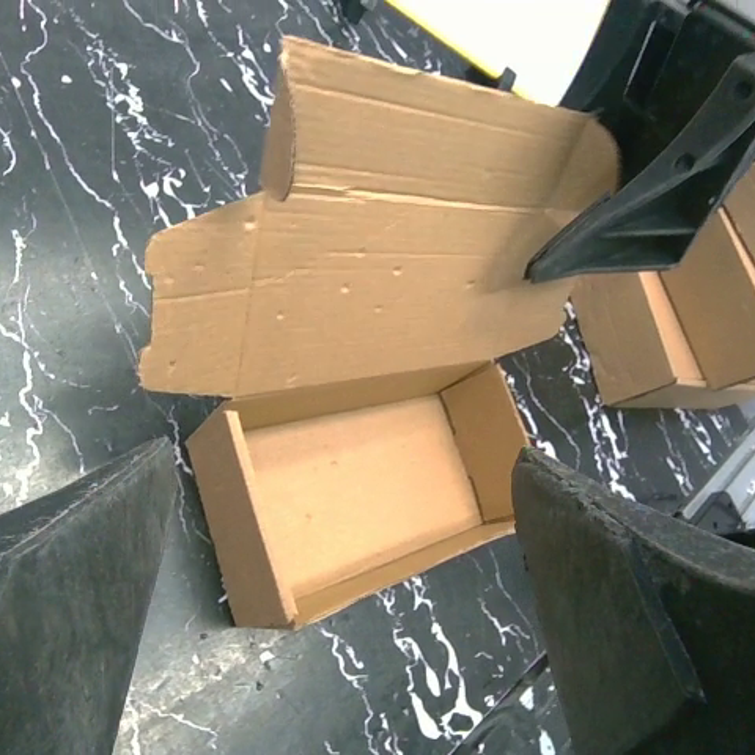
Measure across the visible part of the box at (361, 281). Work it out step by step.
Real size ≈ 22.3 cm
Edge pixels: (259, 624), (424, 74)
Apparent size = sqrt((424 - 259)^2 + (624 - 74)^2) = 574 px
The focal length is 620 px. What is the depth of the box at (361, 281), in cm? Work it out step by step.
Distance = focal length * real size / apparent size = 620 * 22.3 / 574 = 24.1 cm
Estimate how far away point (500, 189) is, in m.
0.274
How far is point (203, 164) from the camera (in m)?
0.363
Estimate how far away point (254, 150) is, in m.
0.389
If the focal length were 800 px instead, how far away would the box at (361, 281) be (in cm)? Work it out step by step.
Distance = focal length * real size / apparent size = 800 * 22.3 / 574 = 31.1 cm
